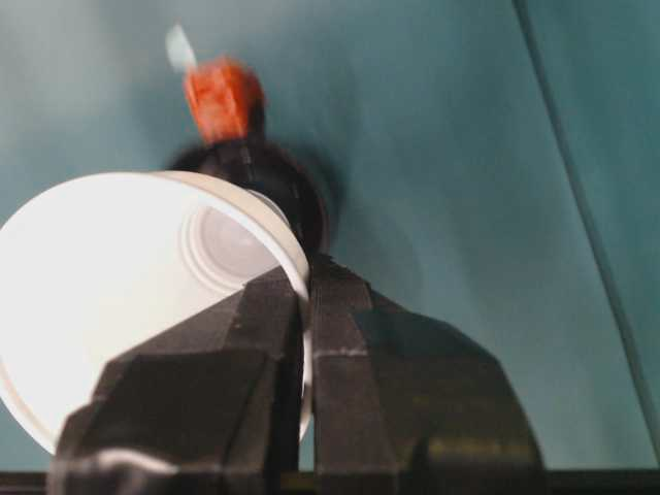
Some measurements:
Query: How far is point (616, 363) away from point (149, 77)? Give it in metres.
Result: 0.270
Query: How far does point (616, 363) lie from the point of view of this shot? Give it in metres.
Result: 0.321
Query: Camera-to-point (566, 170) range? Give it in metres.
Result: 0.304
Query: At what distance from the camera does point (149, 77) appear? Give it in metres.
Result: 0.311
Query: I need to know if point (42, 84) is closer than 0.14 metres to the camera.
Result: no
